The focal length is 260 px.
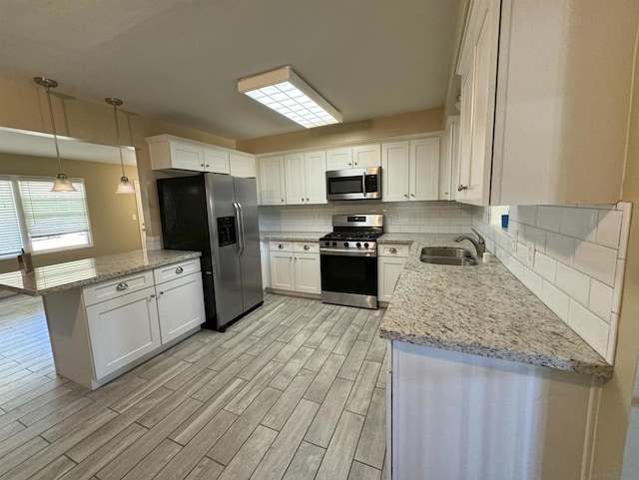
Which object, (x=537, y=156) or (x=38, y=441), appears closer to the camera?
(x=537, y=156)

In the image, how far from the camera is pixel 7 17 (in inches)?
55.9

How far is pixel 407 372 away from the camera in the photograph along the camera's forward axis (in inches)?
41.0

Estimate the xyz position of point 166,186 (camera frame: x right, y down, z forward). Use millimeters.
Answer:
(-1752, -616, 3020)

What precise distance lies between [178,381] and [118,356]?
1.79ft

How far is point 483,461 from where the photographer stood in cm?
99

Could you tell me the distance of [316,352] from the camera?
2.47m

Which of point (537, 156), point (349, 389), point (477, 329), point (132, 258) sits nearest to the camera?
point (537, 156)

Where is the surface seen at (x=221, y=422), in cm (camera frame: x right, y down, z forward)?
(-64, 119, 172)

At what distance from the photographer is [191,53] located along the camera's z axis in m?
1.84

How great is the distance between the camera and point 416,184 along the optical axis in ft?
10.9

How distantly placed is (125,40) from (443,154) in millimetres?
3099

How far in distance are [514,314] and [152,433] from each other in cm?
214

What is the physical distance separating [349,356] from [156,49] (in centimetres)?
278

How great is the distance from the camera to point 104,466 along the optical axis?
146cm

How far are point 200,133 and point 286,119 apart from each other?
129cm

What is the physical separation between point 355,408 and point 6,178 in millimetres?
6320

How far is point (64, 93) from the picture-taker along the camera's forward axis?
230cm

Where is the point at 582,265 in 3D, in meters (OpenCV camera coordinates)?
(0.88, 0.09, 0.88)

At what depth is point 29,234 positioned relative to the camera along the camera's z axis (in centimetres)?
466

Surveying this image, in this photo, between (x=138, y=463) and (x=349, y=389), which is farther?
(x=349, y=389)

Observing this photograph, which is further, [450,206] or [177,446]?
[450,206]

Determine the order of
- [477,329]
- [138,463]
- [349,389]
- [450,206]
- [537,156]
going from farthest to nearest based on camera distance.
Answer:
[450,206]
[349,389]
[138,463]
[477,329]
[537,156]
